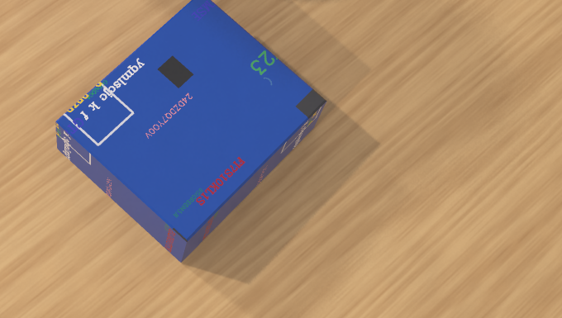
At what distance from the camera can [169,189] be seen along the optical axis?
0.42 metres

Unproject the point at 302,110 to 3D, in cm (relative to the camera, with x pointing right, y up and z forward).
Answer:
(0.8, 2.0, 44.5)

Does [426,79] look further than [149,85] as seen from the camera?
Yes

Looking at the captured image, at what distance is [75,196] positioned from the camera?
1.471 ft

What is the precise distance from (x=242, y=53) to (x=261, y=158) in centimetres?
4.6

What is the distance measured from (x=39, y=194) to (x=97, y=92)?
0.162ft

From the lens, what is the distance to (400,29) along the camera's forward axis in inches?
19.72

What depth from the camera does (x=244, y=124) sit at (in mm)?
438

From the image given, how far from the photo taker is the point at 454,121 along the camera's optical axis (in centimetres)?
48.8

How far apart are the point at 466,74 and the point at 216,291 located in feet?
0.50

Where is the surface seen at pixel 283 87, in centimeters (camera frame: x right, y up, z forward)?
(0.1, 2.9, 44.7)

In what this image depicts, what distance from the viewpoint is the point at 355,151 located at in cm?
47.5

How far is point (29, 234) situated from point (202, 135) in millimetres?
80

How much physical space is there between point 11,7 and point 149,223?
0.12 metres

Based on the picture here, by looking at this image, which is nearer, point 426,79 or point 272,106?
point 272,106

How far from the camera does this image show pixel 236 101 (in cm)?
44.2

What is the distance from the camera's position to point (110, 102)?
0.43 m

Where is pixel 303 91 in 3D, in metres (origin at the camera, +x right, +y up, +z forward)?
(0.009, 0.027, 0.448)

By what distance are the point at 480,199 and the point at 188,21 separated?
0.15 m

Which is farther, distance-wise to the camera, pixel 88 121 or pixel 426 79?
pixel 426 79

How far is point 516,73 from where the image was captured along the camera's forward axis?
502 millimetres
